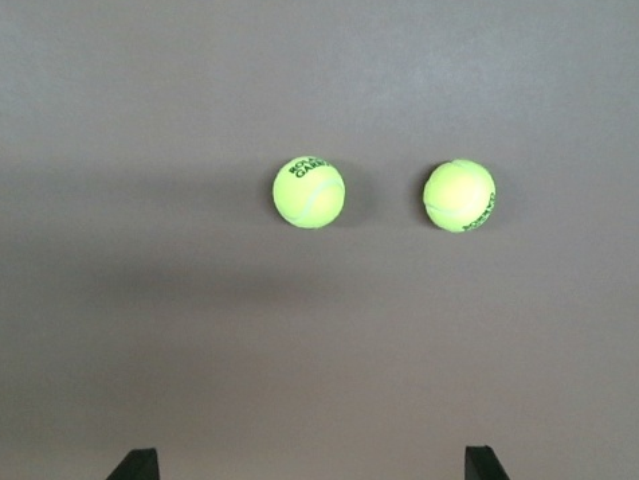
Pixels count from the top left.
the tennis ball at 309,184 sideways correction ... 0.8 inches left
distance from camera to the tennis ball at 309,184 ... 18.3 inches
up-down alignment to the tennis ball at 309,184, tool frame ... 3.8 inches up
